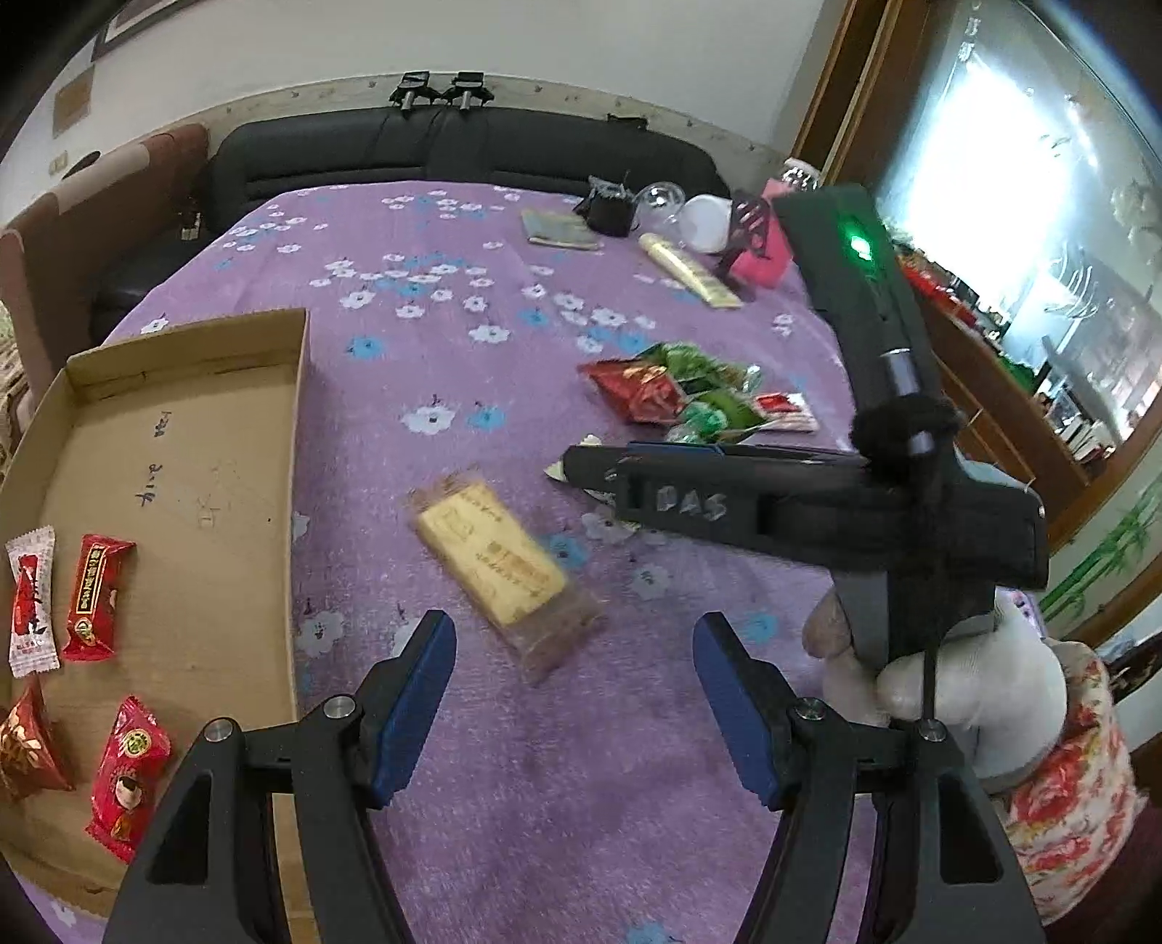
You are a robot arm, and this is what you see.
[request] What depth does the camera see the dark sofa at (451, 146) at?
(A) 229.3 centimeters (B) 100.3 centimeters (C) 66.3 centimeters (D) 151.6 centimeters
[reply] (B)
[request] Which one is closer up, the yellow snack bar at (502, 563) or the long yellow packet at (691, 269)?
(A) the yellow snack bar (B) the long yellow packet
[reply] (A)
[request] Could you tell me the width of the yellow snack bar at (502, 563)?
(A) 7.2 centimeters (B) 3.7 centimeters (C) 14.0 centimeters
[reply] (B)
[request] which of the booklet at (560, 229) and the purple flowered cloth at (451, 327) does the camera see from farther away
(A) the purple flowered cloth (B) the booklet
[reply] (B)
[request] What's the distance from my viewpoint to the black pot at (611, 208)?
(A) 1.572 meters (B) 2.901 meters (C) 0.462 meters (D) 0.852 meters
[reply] (C)
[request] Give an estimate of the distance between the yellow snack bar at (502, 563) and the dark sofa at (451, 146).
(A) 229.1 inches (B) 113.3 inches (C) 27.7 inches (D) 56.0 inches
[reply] (D)
